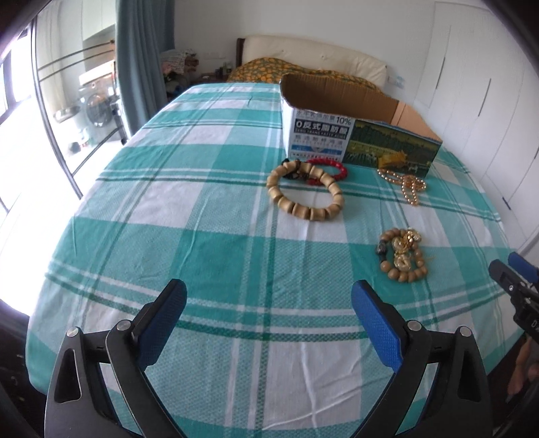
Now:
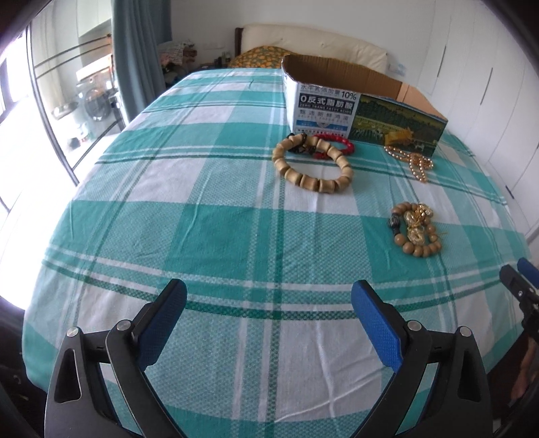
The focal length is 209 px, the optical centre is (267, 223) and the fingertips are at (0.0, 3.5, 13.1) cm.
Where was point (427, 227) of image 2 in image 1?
[415, 252]
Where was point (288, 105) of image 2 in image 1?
[284, 127]
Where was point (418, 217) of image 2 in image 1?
[405, 243]
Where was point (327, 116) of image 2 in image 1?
[322, 141]
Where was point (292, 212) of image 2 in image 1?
[283, 240]
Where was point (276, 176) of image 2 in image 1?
[270, 204]
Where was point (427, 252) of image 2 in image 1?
[412, 277]
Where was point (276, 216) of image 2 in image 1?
[268, 244]
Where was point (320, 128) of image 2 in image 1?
[315, 153]
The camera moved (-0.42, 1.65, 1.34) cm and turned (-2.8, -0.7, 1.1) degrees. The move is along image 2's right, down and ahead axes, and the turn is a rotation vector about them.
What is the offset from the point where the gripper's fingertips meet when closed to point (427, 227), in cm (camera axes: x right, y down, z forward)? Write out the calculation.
In image 1: (415, 252)
Lens distortion: too large to triangulate
Estimated depth: about 17.9 cm
Right of the camera: about 17.6 cm
Down from the camera: about 0.4 cm
Offset = (right, down, depth) - fingertips = (17.6, 0.4, 17.9) - (0.0, 3.5, 13.1) = (17.6, -3.1, 4.8) cm
Between the fingers? no
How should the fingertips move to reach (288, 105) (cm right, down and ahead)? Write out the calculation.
In image 1: (284, 127)
Lens distortion: too large to triangulate
Estimated depth: about 27.6 cm
Right of the camera: about 3.1 cm
Down from the camera: about -17.6 cm
Offset = (right, down, depth) - fingertips = (3.1, -17.6, 27.6) - (0.0, 3.5, 13.1) = (3.1, -21.1, 14.5) cm
Between the fingers? no
